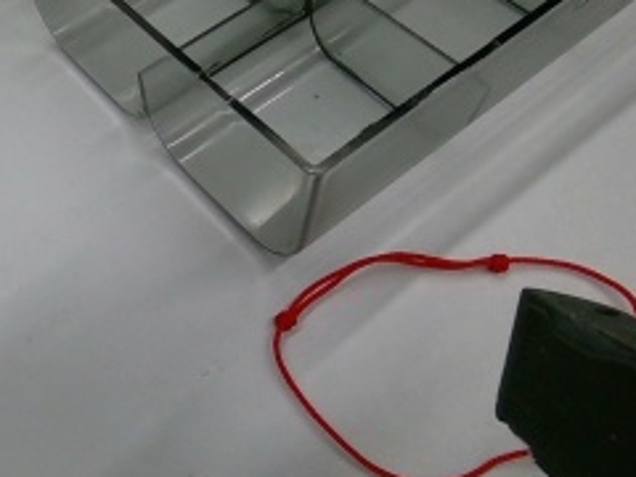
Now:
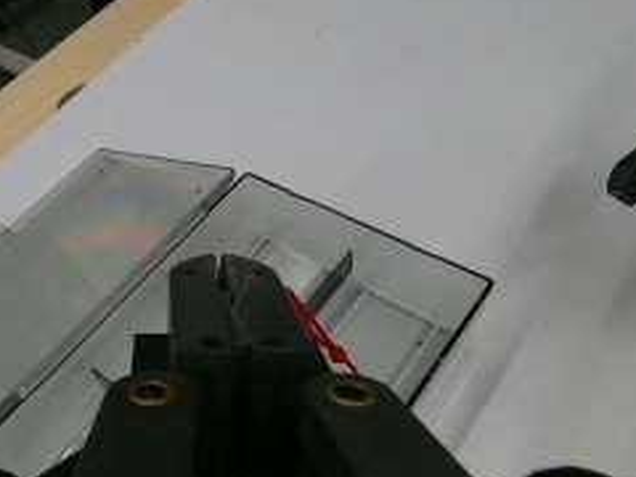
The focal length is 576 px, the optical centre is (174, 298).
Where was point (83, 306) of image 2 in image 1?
out of view
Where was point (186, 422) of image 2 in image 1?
on the gripper
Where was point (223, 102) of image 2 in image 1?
out of view
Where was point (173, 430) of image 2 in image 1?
on the gripper
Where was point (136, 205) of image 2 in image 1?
out of view
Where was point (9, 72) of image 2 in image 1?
out of view
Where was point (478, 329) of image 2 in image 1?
out of view
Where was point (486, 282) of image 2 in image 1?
out of view
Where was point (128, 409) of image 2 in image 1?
on the gripper
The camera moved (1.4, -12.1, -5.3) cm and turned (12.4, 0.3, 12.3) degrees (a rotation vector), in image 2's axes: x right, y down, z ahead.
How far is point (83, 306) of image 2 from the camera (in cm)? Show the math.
In image 1: out of view, so can't triangulate
Depth by eye ≈ 31.3 cm
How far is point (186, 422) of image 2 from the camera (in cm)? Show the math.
In image 1: it moves with the camera, so can't triangulate
Depth by eye ≈ 7.0 cm
